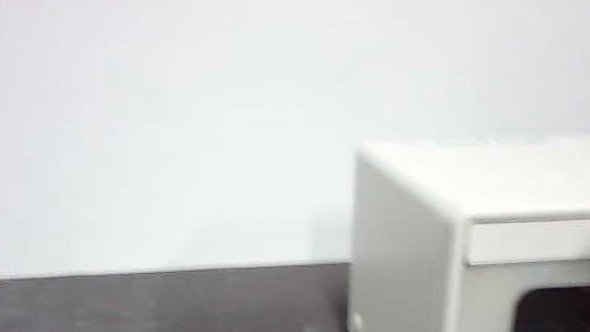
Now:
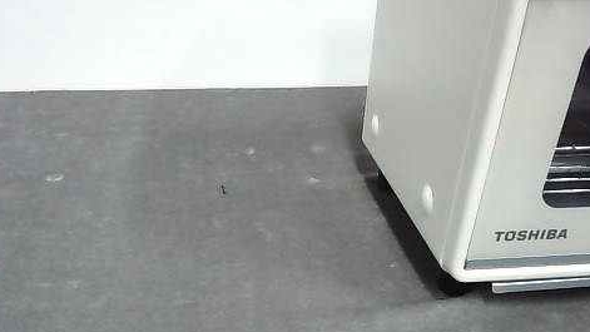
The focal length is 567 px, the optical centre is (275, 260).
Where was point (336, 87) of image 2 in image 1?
[326, 263]
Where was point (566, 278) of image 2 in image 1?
out of view
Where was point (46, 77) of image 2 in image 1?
[68, 264]
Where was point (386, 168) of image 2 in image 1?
out of view
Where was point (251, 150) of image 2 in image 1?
out of view
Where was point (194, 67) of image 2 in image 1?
[200, 251]
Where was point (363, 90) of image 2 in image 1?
[347, 268]
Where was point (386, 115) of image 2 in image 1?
[367, 317]
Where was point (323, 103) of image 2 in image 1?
[315, 281]
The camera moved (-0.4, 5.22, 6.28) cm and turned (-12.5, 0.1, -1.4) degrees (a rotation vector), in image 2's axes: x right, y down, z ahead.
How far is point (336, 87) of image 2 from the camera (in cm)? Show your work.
Same point in image 1: (326, 263)
Lens distortion: small
With the camera's turn undone = (326, 263) rotated by (12.5, -0.1, 1.4) degrees = (328, 139)
Shift in y = 139 - 87 = 52 px
Pixels from centre = 139 - 260 = -121 px
Depth = (focal length × move down - pixels from centre × move ahead) / shift = (567 × 5.22 - (-121) × 6.28) / 52 = (2959.74 - (-759.88)) / 52 = 3719.62 / 52 = 71.5 cm
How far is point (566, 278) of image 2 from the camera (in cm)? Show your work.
Same point in image 1: out of view, so can't triangulate
Estimated depth ≈ 33.5 cm
